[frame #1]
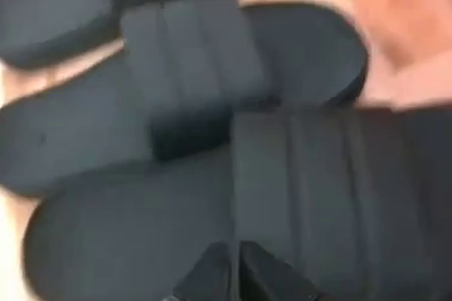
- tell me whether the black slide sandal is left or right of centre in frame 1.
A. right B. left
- B
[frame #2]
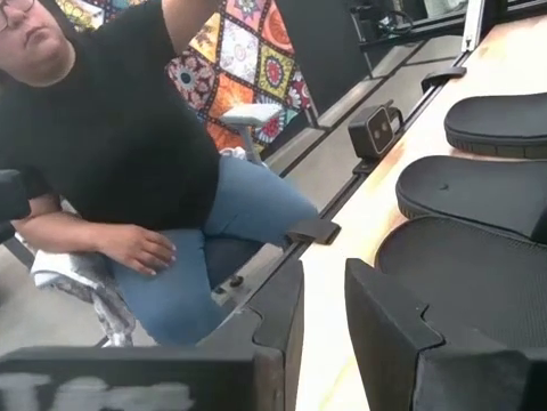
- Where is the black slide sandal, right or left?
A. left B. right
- B
